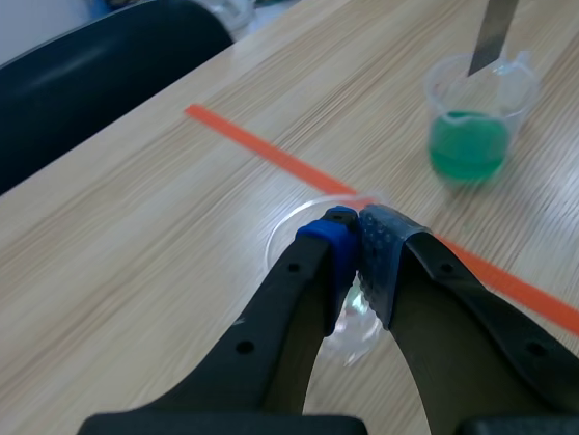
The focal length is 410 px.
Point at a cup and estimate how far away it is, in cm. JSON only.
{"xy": [473, 119], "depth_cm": 33.0}
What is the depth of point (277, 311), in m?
0.065
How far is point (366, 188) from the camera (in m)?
0.400
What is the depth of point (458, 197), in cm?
38.1
